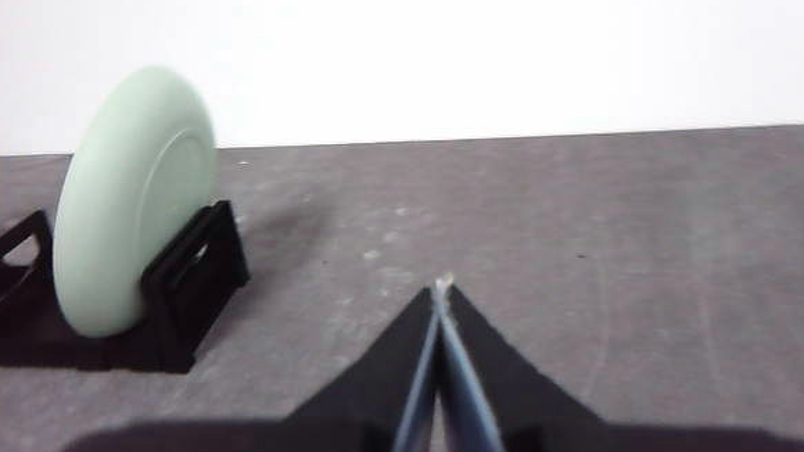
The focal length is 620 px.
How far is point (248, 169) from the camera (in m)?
0.751
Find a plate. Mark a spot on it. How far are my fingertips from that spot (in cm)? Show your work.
Where the fingertips would meet: at (441, 301), depth ≈ 13.4 cm
Plate: at (140, 176), depth ≈ 39.1 cm
Forward = object depth - fingertip depth = 39.1 - 13.4 = 25.7 cm
Right of the fingertips ≈ -18.8 cm
Down from the fingertips ≈ -2.9 cm
Straight-line distance = sqrt(forward^2 + right^2 + down^2) = sqrt(25.7^2 + (-18.8)^2 + (-2.9)^2) = 32.0 cm
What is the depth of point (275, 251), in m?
0.577
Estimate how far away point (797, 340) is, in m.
0.423
